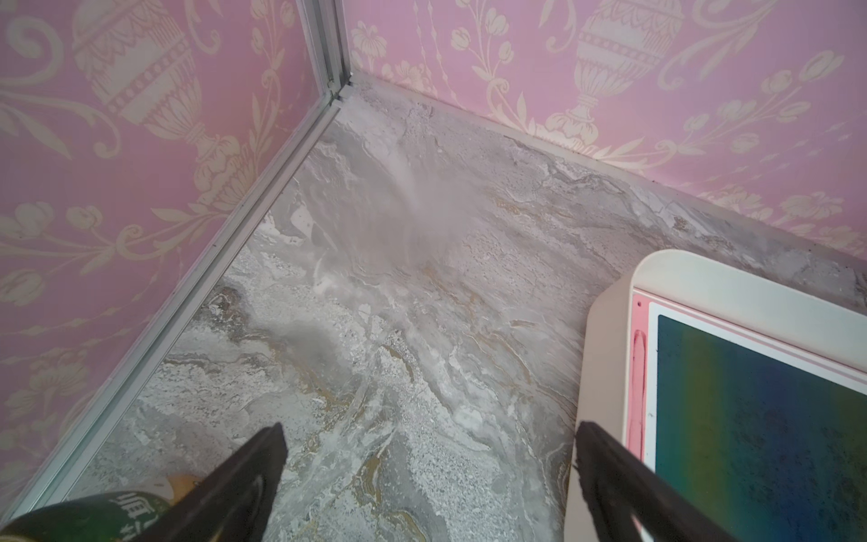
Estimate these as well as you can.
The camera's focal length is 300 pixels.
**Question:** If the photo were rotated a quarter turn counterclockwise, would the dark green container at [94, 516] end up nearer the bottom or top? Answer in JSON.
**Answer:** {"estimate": "bottom"}

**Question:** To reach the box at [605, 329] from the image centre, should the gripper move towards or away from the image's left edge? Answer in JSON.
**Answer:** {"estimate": "away from"}

